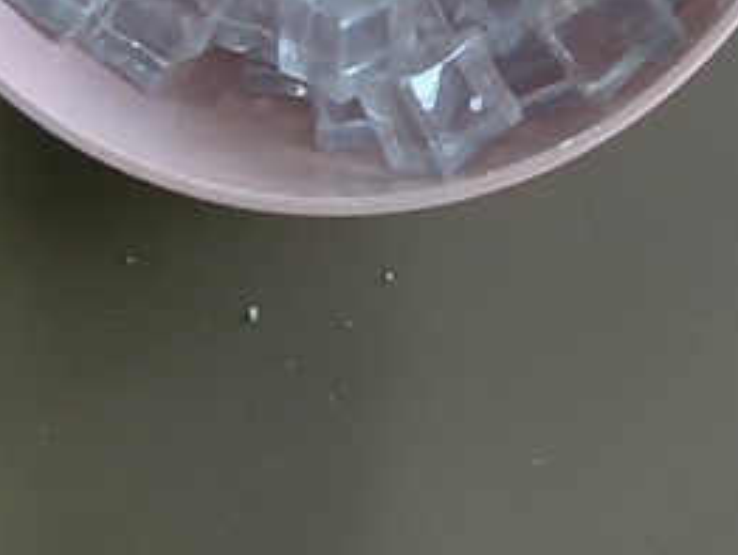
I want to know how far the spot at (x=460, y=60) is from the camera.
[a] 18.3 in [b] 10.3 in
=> [b]
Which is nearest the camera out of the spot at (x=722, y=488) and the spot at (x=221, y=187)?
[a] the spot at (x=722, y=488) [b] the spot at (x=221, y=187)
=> [b]
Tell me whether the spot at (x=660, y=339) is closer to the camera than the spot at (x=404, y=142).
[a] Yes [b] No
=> [b]
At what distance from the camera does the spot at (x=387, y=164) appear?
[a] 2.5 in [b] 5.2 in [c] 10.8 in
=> [c]
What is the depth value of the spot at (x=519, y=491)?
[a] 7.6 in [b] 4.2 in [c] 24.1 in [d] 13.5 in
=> [d]
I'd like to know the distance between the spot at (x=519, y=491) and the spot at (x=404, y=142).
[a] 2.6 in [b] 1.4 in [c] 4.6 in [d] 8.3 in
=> [c]
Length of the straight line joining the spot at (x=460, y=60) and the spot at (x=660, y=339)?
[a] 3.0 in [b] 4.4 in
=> [b]
